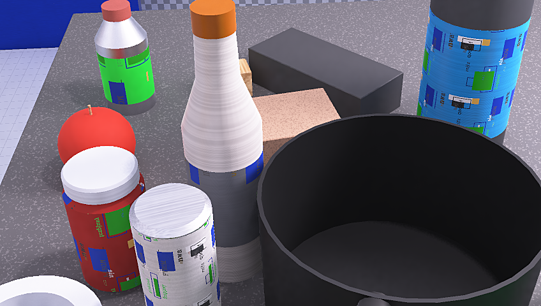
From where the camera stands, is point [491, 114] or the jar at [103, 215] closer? the jar at [103, 215]
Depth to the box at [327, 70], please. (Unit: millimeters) 752 mm
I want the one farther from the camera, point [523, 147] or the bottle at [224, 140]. point [523, 147]
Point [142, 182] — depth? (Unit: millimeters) 526 mm
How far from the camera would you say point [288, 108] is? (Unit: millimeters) 652 mm
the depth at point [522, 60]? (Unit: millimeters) 851 mm
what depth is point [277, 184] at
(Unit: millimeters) 524 mm
